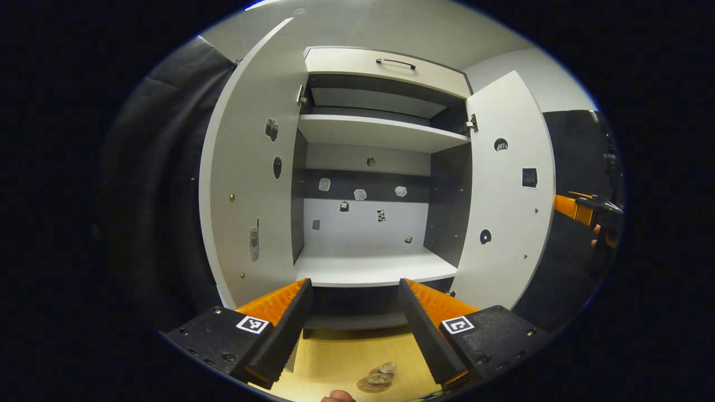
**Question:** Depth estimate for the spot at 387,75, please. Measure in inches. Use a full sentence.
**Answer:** The z-distance from the camera to the spot at 387,75 is 13.4 in.

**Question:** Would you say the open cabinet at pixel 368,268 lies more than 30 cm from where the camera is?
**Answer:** yes

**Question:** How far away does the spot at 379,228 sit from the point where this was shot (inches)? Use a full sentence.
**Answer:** From where the picture was taken, the spot at 379,228 is about 25.8 in away.

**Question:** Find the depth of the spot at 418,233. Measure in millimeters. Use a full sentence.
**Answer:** From the lens, the spot at 418,233 is about 670 mm away.

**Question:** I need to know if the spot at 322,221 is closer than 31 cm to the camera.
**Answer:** no

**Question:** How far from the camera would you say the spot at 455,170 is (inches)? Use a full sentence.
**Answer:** The spot at 455,170 has a depth from the camera of 19.1 in.

